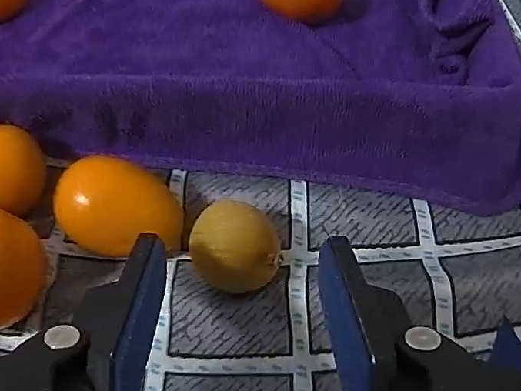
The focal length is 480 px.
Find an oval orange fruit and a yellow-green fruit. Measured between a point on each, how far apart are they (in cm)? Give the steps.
Oval orange fruit: pixel (118, 205), depth ≈ 13.9 cm
Yellow-green fruit: pixel (234, 247), depth ≈ 13.0 cm
Difference across the image ≈ 3.6 cm
Depth difference = 13.9 − 13.0 = 0.9 cm
Distance = √(difference across the image² + depth difference²) = √(3.6² + 0.9²) = 3.7 cm
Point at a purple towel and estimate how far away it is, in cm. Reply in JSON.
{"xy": [157, 49], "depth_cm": 21.8}
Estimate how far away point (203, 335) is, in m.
0.131
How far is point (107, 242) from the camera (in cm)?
13.8
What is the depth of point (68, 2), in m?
0.253
